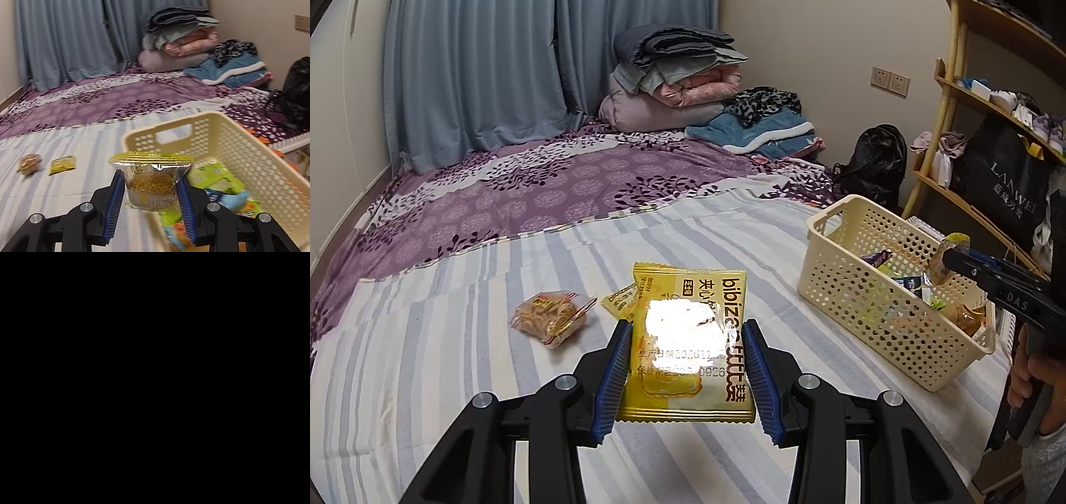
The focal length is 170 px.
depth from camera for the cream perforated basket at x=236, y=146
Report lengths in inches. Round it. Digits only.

11

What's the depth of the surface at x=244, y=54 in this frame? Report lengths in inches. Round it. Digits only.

41

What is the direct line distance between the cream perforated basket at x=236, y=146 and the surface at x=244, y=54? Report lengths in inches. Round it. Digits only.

41

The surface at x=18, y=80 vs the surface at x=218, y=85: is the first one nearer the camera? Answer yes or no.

no

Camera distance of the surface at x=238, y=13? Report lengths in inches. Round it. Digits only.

42

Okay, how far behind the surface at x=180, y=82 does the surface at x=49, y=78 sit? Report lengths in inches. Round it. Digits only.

8

